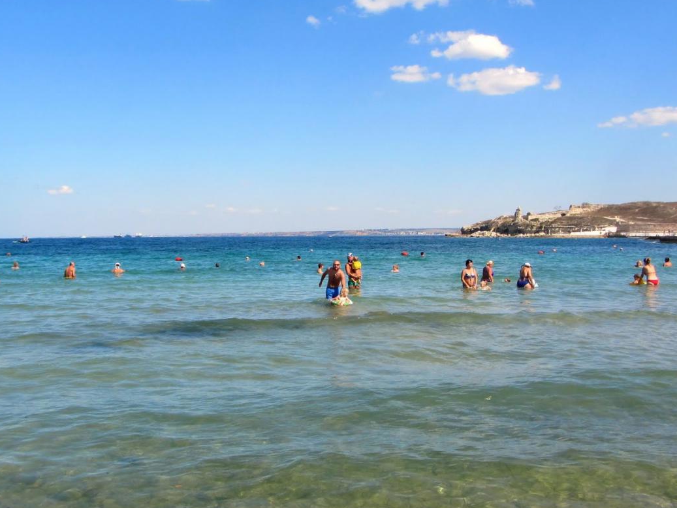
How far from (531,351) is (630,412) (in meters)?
3.97

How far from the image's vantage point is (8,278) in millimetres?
32455

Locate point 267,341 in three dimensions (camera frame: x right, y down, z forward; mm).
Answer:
(-1587, 1942, 12943)

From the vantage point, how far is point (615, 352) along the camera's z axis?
1150 cm

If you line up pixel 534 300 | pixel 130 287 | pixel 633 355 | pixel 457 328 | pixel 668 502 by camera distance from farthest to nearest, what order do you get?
pixel 130 287
pixel 534 300
pixel 457 328
pixel 633 355
pixel 668 502

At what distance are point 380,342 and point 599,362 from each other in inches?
171

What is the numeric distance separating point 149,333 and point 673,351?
37.4ft

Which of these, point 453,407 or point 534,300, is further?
point 534,300

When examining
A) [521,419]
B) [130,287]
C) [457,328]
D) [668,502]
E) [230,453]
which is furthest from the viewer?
[130,287]

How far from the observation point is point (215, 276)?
110ft

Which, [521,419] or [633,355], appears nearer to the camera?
[521,419]

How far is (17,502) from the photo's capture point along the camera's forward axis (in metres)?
5.19

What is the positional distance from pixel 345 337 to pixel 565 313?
24.0 feet

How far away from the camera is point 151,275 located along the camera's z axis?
34.4 m

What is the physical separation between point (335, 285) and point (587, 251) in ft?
184

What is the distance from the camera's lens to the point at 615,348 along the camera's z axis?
12.0 m

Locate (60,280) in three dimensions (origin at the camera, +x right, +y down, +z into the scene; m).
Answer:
(-14.74, 1.41, 30.53)

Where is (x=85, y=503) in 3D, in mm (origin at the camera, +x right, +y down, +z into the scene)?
(-2267, 2235, 5177)

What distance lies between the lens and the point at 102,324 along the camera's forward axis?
15396 mm

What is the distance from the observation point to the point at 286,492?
17.8ft

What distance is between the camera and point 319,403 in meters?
8.07

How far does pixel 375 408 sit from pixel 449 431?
4.03 ft

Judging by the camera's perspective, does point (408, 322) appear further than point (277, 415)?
Yes
